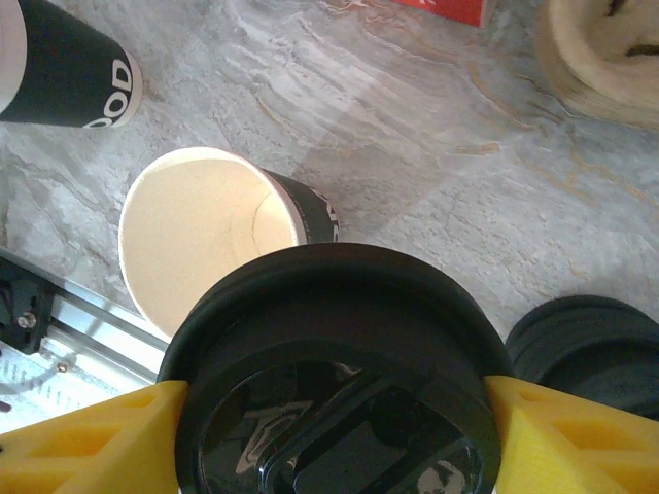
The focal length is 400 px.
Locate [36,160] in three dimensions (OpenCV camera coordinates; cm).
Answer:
(-24.7, -7.3, 33.4)

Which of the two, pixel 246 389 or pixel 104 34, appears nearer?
pixel 246 389

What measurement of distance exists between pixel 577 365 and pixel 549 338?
0.021 metres

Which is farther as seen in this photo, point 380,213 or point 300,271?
point 380,213

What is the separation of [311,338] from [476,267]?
0.193 metres

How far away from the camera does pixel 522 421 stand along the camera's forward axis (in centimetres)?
7.2

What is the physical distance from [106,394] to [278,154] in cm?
25.7

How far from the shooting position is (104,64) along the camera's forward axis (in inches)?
10.12

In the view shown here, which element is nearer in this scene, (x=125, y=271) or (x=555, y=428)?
(x=555, y=428)

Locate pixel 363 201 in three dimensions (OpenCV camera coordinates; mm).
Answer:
(21, -30, 257)

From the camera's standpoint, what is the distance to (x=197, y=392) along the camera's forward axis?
0.077 metres

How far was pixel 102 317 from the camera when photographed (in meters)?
0.335

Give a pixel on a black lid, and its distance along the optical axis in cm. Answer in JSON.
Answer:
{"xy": [332, 309], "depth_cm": 7.8}

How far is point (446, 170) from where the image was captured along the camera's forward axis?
0.240 meters

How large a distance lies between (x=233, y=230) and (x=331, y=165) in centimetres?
7.6

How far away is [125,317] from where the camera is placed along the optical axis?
1.073 feet

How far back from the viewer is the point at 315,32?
0.253 meters

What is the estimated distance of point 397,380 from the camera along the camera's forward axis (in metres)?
0.072
